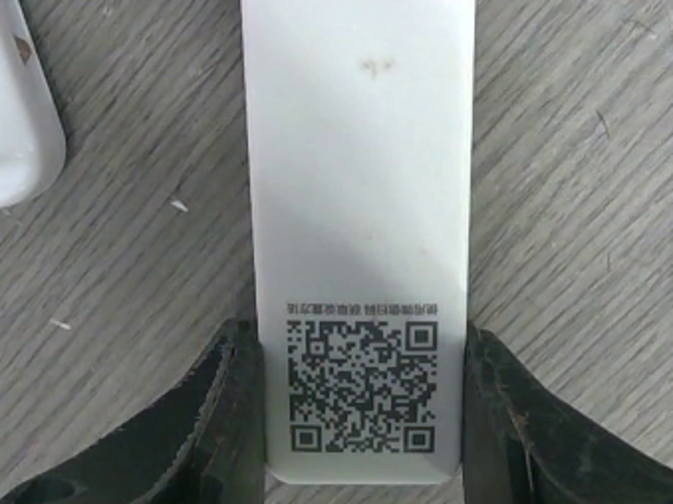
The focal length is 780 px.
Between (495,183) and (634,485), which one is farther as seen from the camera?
(495,183)

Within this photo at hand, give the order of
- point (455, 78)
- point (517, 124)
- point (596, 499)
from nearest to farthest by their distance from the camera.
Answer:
point (596, 499)
point (455, 78)
point (517, 124)

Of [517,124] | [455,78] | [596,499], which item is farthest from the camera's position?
[517,124]

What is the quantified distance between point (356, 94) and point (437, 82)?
0.01 metres

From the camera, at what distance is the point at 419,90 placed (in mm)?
117

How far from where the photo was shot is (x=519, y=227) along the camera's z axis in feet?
0.47

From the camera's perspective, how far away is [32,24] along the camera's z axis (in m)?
0.14

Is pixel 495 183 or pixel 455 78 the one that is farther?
pixel 495 183

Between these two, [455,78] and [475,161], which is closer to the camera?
[455,78]

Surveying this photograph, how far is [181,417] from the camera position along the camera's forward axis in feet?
0.32

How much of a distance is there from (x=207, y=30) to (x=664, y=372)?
10.8 cm

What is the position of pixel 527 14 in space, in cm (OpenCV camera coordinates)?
(3.3, -4.1, 13.3)

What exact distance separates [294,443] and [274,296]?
2.7cm

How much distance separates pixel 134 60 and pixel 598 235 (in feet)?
0.30

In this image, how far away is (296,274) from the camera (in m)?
0.13

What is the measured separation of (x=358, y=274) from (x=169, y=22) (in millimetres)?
56

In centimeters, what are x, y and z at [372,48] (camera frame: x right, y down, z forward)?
(0.5, -3.0, 11.6)

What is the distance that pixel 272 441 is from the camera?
5.38 inches

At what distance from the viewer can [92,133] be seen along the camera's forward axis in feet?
0.47

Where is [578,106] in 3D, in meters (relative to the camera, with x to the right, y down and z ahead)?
(0.044, -0.026, 0.137)

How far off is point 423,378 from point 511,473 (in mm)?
49

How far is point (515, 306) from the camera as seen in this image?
149 mm

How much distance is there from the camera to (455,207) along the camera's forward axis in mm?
123
